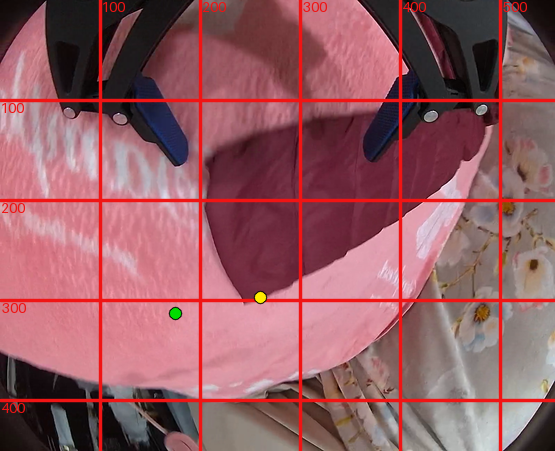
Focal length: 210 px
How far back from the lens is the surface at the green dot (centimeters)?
Depth: 16.0cm.
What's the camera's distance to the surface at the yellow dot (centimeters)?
It's 18.6cm away.
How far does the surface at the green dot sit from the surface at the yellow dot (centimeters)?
Estimated: 7.9cm.
